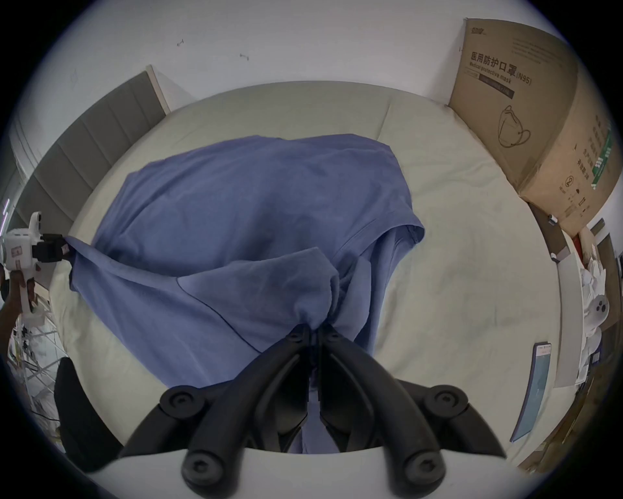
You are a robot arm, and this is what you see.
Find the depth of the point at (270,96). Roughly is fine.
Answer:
About 327 mm.
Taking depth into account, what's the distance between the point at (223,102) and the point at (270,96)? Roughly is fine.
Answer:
About 132 mm.
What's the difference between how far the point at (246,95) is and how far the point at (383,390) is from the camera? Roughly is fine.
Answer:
About 287 mm.
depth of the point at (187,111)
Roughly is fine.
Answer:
About 353 mm.
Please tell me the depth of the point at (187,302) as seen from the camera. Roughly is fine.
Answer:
About 159 mm.
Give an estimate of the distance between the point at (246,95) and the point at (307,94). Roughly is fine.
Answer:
About 161 mm.
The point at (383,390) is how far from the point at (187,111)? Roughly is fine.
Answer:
About 668 mm.
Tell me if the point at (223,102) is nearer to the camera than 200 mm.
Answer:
No.
